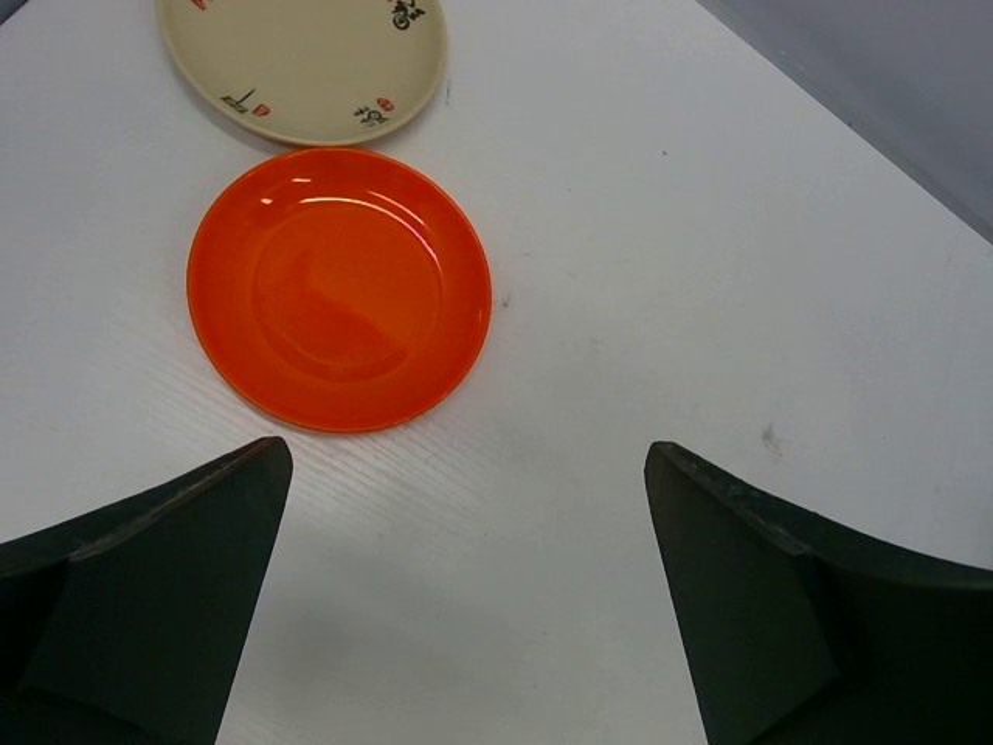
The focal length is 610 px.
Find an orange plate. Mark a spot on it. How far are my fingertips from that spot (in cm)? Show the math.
Where the fingertips would meet: pixel (468, 451), depth ≈ 14.9 cm
Orange plate: pixel (339, 291), depth ≈ 32.0 cm
Forward = object depth - fingertip depth = 32.0 - 14.9 = 17.1 cm
Right of the fingertips ≈ -7.4 cm
Down from the fingertips ≈ -6.5 cm
Straight-line distance = sqrt(forward^2 + right^2 + down^2) = sqrt(17.1^2 + (-7.4)^2 + (-6.5)^2) = 19.7 cm
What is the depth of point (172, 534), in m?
0.096
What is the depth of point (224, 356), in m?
0.295
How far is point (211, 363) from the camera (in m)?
0.296
